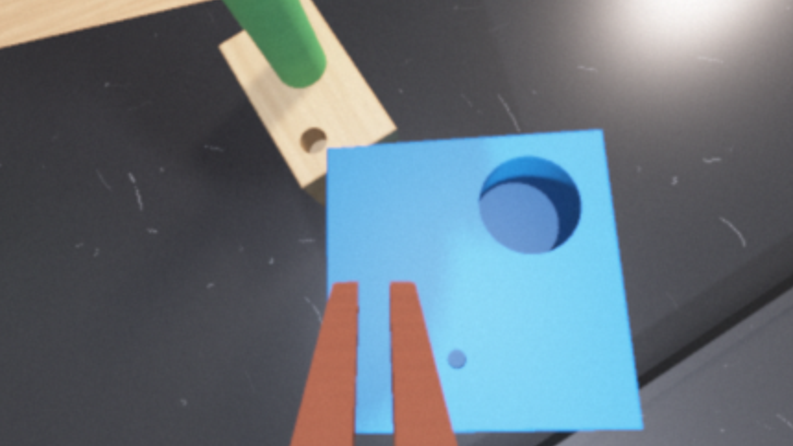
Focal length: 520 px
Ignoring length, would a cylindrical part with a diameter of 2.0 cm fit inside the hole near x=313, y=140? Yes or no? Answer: no
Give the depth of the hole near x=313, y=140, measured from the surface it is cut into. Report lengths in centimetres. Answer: 1.3 cm
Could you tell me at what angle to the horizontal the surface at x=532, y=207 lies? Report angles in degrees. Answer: 0 deg
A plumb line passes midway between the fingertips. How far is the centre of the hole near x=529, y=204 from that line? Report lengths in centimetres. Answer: 4.0 cm
